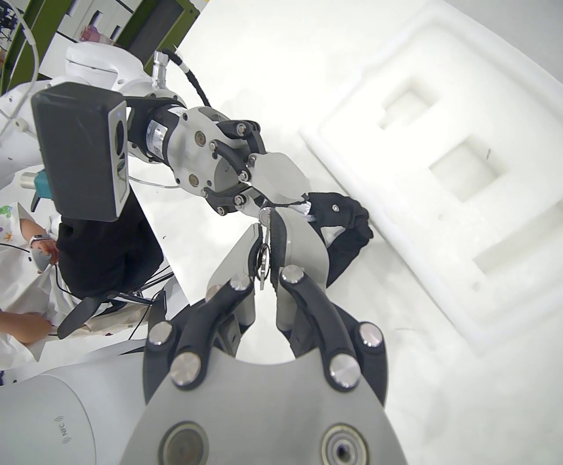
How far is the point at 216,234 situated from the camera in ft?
1.280

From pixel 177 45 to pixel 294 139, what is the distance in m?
0.759

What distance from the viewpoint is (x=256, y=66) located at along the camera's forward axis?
34.3cm

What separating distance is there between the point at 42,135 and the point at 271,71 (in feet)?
1.098

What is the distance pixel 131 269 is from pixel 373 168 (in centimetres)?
71.1

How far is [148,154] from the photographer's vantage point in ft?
0.657

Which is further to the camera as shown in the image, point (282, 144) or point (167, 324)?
point (282, 144)

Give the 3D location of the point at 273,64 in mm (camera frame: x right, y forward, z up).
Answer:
(3, 329, 262)

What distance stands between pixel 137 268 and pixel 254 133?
26.33 inches

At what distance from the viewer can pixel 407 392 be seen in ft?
0.816

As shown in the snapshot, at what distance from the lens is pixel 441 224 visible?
207mm

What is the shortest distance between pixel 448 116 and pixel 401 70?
7.2cm

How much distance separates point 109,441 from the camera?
1.003 ft

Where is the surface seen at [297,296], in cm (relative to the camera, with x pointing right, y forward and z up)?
(1.0, 8.1, -2.7)

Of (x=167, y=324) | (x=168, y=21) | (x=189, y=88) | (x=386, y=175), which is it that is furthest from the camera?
(x=168, y=21)

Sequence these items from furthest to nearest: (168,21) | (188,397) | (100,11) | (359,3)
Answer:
1. (100,11)
2. (168,21)
3. (359,3)
4. (188,397)

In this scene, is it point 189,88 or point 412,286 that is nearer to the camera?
point 412,286

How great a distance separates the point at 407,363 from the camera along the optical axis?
25.0cm

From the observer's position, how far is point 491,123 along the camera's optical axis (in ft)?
0.611

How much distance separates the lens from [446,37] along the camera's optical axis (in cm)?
19.6

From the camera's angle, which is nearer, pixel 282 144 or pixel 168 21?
pixel 282 144

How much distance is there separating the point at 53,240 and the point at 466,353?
102.8cm

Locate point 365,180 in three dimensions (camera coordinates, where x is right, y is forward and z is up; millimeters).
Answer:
(109, 239, 53)
